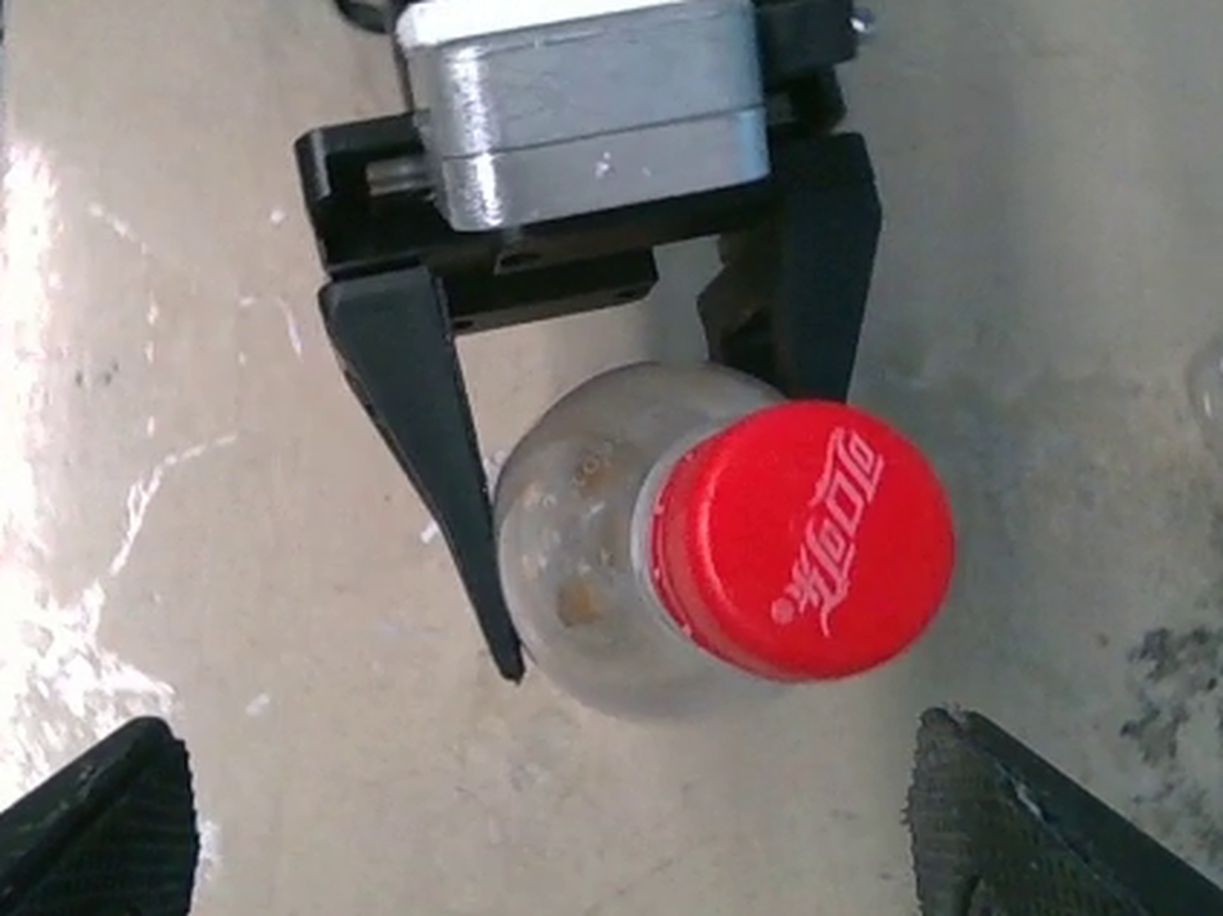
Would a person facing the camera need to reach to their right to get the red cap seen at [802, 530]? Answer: no
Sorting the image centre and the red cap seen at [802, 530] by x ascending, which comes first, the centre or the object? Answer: the centre
